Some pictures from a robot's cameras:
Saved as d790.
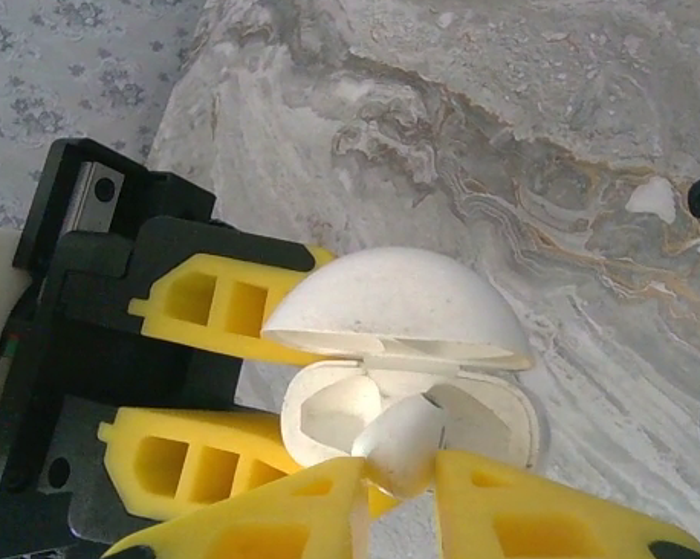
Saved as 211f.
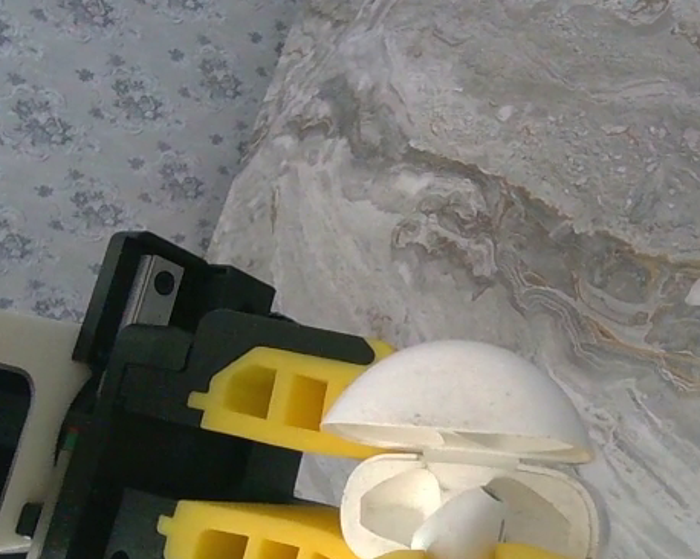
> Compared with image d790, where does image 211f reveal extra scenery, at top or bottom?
top
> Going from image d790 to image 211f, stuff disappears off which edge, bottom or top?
bottom
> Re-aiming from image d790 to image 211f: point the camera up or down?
up
